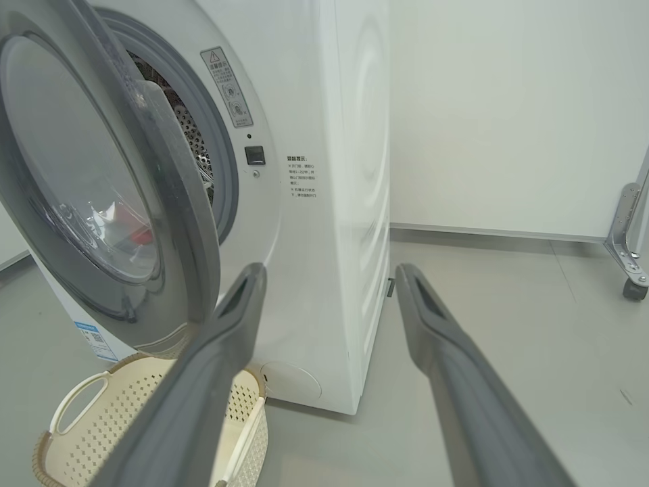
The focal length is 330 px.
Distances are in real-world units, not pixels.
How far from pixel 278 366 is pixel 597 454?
0.510 m

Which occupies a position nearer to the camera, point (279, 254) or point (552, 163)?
point (279, 254)

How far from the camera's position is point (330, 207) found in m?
0.366

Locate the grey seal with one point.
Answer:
[227, 162]

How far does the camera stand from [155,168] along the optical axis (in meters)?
0.231

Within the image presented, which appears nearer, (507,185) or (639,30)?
(639,30)

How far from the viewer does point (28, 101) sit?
16.91 inches

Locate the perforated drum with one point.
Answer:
[191, 138]

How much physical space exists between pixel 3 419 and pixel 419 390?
81.6 cm

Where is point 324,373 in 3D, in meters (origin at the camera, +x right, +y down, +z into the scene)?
(0.000, 0.202, 0.514)

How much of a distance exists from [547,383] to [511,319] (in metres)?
0.172

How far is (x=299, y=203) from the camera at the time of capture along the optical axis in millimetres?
372

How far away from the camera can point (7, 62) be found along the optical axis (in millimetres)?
393

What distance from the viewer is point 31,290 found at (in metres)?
1.005

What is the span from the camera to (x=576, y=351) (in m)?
0.661

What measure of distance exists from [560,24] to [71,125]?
0.889 meters

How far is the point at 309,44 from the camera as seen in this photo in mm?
297

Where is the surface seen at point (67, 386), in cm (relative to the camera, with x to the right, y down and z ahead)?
(-54.5, 30.2, 67.2)

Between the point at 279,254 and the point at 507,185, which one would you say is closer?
the point at 279,254
